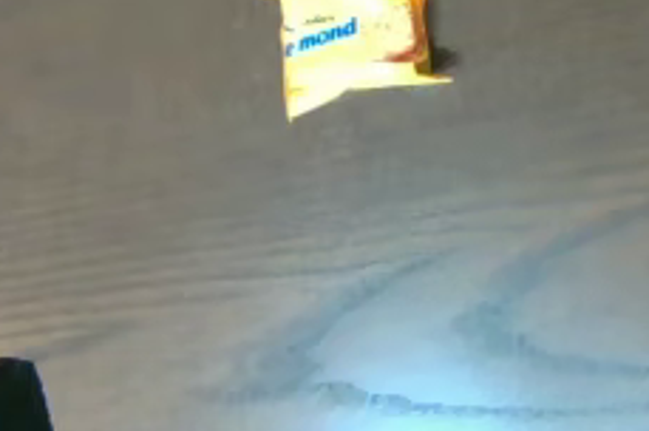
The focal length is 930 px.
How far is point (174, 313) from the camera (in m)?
0.407
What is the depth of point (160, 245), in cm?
41.0
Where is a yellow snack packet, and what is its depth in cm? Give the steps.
Position in the image: (352, 9)
Edges: (284, 48), (423, 19)
Apparent size = √((423 - 284)² + (48 - 19)²) = 142 px
Real size ≈ 6.0 cm
Distance from the camera = focal length × real size / apparent size = 930 × 6.0 / 142 = 39.3 cm
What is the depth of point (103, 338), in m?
0.409
